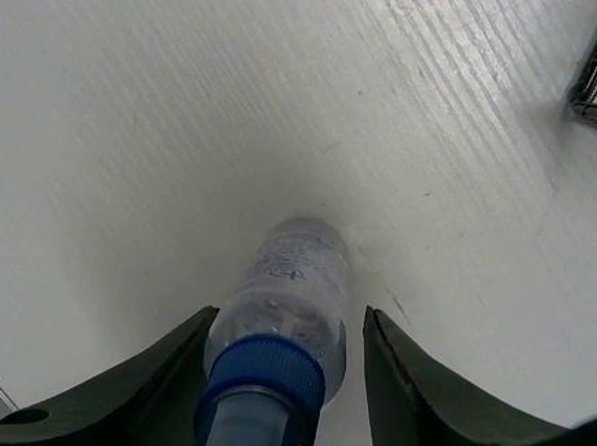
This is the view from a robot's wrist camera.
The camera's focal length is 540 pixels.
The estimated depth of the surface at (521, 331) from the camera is 19.3cm.
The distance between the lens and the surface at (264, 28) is 17.8cm.
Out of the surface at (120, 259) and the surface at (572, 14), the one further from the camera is the surface at (120, 259).
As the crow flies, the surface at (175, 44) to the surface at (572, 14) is 12.6cm.
